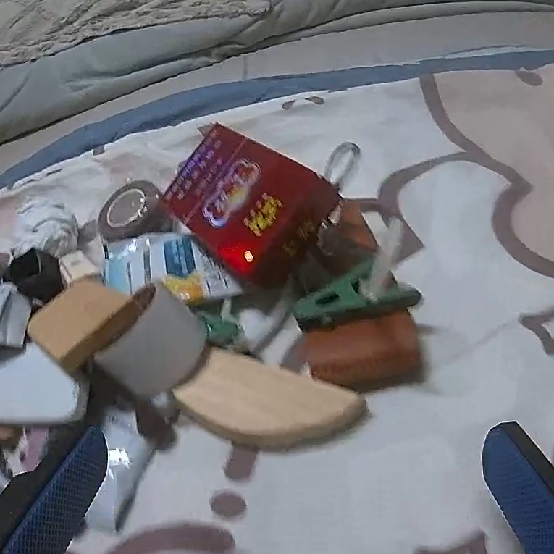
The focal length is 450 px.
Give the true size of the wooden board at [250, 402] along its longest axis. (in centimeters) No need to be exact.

6 cm

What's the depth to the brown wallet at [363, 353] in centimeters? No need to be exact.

17 cm

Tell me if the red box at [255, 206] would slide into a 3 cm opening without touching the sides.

no

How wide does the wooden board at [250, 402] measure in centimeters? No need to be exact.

3 cm

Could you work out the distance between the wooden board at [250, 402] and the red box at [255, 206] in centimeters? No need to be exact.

9 cm

